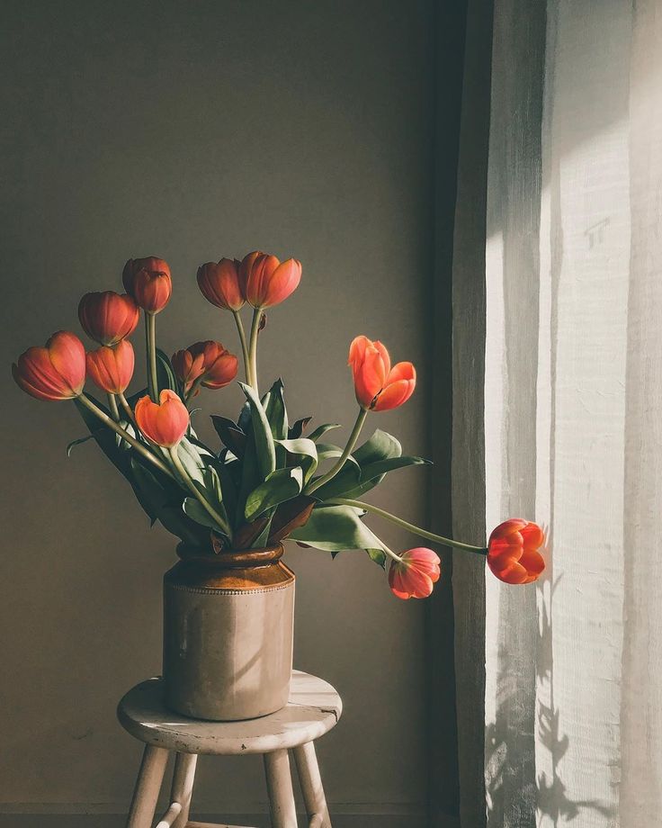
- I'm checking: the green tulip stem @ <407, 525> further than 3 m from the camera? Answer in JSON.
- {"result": false}
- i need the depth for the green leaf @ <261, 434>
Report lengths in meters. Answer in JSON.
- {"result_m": 1.41}
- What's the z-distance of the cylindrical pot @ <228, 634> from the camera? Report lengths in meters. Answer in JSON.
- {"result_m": 1.41}
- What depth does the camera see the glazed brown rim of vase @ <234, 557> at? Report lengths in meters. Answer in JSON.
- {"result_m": 1.42}
